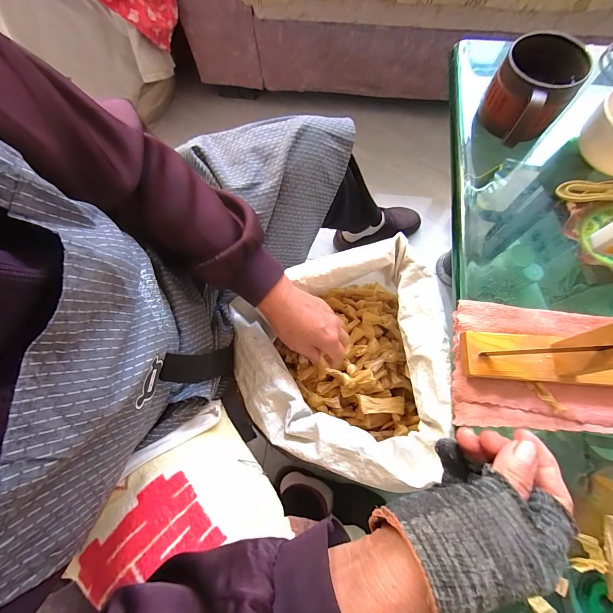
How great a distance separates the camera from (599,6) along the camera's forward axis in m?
0.689

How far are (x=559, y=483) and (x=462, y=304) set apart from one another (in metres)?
0.200

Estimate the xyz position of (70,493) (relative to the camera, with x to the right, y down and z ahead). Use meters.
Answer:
(-0.142, 0.113, 0.188)

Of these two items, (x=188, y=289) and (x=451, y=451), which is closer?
(x=451, y=451)

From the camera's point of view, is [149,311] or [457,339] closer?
[149,311]

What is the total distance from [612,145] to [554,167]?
68 mm

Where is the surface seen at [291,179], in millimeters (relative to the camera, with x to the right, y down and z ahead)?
(-21, -178, 438)

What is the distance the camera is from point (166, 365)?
0.967 ft

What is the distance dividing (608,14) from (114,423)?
1203 mm

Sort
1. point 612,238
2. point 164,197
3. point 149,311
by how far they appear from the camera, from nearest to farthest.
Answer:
point 149,311, point 164,197, point 612,238

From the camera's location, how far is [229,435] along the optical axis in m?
0.385

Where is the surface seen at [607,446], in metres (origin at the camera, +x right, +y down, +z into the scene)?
(0.510, 0.236, 0.526)

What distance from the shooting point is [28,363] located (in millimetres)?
146

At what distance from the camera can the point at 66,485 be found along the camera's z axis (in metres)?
0.185

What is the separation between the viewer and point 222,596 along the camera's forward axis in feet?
0.626

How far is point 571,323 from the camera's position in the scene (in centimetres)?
33.9

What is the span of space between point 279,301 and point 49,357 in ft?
0.729

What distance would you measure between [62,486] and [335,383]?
364 millimetres

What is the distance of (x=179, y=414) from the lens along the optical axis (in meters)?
0.349

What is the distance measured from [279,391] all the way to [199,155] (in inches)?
12.88

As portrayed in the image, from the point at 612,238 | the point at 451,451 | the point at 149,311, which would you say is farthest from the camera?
the point at 612,238

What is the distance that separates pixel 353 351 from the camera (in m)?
0.492

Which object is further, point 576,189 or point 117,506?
point 576,189
